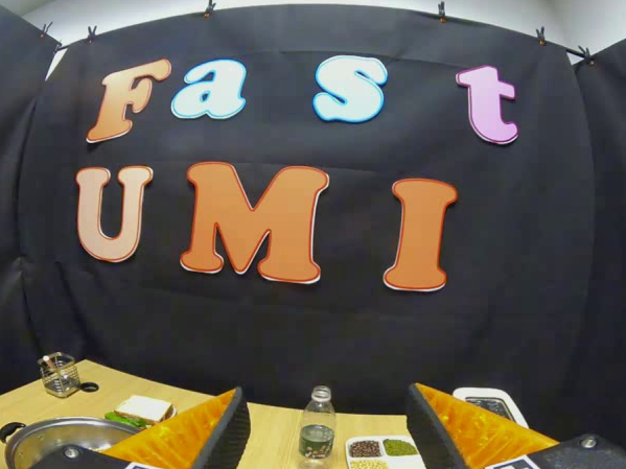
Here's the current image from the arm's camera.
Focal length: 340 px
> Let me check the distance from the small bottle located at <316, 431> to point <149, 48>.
120.8 cm or so.
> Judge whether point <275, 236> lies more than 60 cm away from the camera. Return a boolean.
True
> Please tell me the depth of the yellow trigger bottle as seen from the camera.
I don't see the yellow trigger bottle anywhere in the frame.
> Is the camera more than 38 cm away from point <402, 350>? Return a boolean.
True
